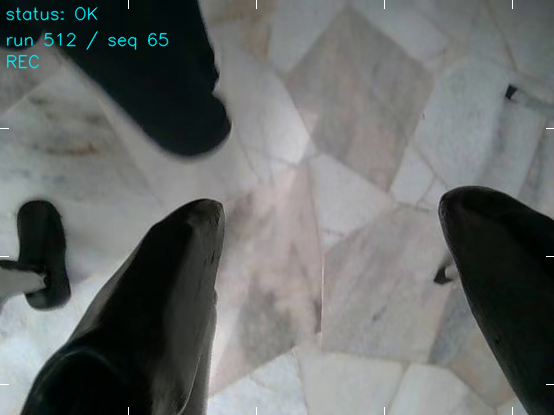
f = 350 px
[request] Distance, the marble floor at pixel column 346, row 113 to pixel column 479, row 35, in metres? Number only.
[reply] 0.361
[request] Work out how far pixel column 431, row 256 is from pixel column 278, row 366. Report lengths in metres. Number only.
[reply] 0.369
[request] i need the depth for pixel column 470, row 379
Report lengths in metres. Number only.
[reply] 0.737
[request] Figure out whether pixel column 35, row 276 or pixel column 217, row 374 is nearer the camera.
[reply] pixel column 35, row 276
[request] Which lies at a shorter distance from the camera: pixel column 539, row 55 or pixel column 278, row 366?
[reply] pixel column 278, row 366
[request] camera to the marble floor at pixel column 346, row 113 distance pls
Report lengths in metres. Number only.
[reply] 0.658
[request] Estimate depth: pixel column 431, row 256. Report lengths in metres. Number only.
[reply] 0.696
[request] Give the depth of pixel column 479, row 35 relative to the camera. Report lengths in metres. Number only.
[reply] 0.737
